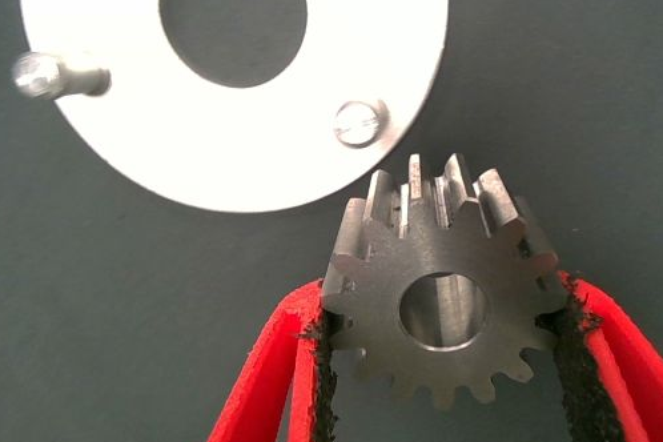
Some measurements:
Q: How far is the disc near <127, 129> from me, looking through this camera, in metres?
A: 0.171
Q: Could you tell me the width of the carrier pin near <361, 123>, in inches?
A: 0.5
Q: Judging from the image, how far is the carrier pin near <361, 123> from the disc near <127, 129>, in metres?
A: 0.080
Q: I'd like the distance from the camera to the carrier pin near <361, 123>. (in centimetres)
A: 16.2
